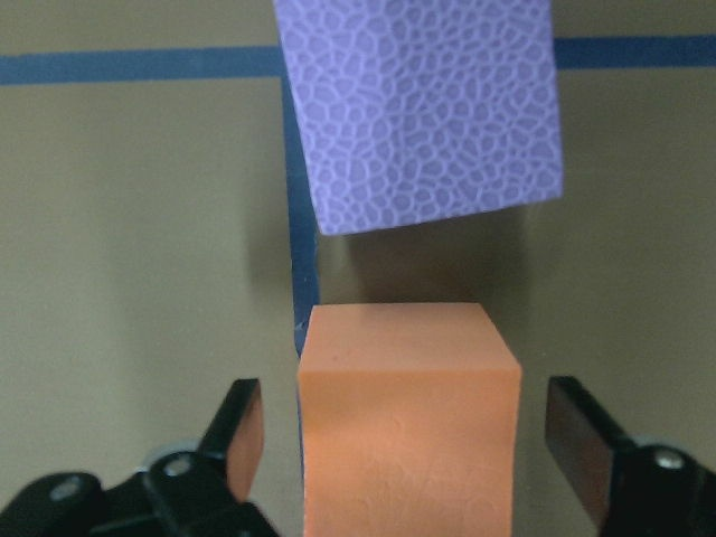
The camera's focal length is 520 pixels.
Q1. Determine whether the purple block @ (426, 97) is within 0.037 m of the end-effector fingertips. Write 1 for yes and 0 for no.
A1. 0

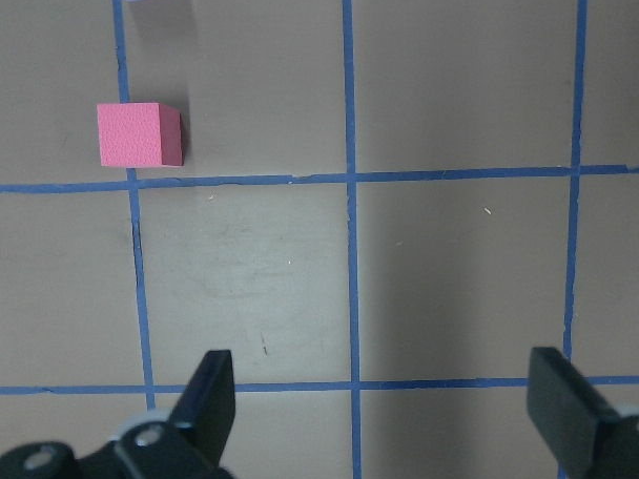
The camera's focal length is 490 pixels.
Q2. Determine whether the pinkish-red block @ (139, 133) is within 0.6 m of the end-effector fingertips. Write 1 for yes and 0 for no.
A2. 1

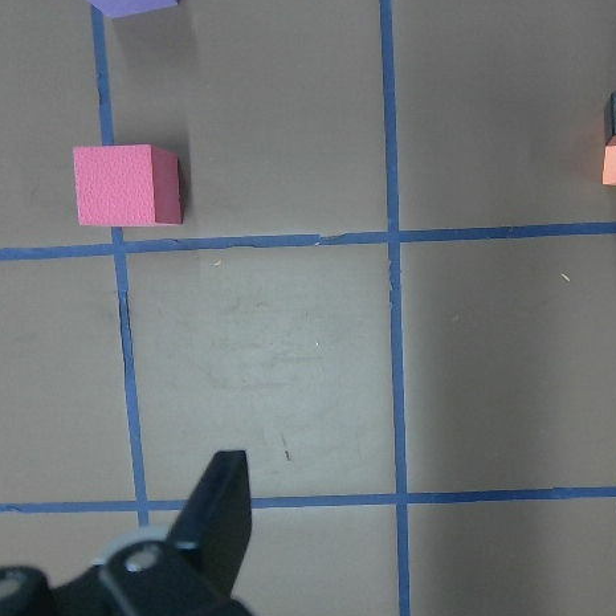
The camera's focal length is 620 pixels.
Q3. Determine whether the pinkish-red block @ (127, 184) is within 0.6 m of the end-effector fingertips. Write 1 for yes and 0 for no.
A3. 1

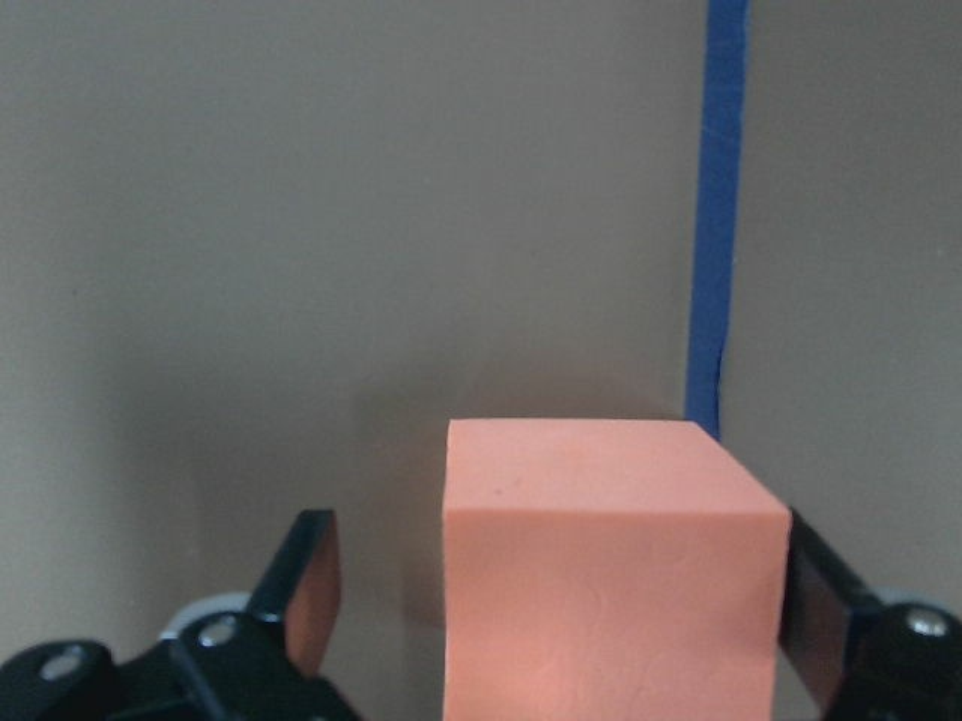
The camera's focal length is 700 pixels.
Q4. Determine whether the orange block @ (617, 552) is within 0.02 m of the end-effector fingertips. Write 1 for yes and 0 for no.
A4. 0

